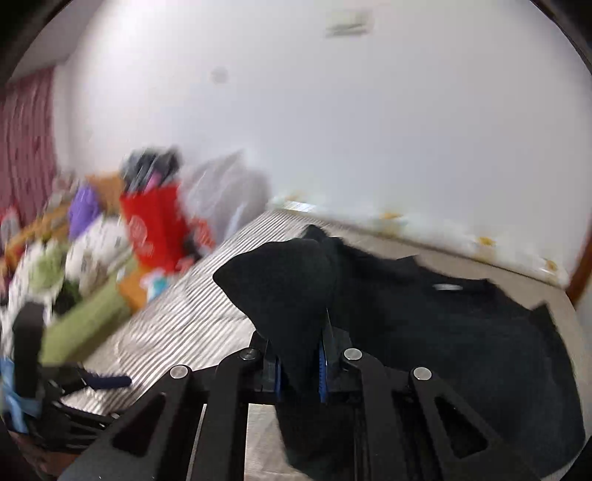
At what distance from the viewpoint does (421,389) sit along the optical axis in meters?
0.056

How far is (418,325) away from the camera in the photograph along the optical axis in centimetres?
28.0

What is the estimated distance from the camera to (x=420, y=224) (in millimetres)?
471

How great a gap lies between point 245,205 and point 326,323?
560 mm

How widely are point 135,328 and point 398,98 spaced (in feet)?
2.174

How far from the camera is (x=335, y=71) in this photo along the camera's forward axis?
1.307 ft

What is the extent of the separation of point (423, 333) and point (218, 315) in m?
0.295

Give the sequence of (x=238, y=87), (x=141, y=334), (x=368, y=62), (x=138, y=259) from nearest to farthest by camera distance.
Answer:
1. (x=141, y=334)
2. (x=368, y=62)
3. (x=238, y=87)
4. (x=138, y=259)

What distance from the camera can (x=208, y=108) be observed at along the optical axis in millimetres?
568

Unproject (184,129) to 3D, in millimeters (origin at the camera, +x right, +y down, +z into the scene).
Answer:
(-408, -430, 645)

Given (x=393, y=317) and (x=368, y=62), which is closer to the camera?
(x=393, y=317)

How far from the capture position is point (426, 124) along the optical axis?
0.385m

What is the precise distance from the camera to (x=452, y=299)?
12.30 inches

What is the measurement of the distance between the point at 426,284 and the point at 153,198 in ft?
2.244

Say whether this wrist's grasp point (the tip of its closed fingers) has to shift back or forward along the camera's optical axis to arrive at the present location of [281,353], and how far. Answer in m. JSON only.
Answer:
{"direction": "back", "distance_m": 0.048}

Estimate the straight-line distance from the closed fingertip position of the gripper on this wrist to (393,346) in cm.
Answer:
19.3

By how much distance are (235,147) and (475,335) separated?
0.719 metres

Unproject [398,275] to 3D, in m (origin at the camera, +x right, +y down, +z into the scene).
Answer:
(0.162, 0.039, 0.351)

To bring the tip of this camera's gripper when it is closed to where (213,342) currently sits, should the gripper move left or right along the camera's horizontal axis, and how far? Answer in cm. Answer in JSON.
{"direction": "left", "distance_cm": 11.8}

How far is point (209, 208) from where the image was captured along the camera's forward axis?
0.567 m

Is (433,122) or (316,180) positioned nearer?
(433,122)

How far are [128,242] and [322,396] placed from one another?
112.5 cm

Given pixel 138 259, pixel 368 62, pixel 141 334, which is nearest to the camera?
pixel 141 334

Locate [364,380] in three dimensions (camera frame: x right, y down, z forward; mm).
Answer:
(21, 41, 63)

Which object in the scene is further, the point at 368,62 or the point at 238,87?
the point at 238,87

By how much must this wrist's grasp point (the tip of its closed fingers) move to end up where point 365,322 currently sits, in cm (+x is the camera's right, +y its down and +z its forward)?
(8.6, 5.9, 15.9)

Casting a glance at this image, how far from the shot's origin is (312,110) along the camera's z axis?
0.472 metres
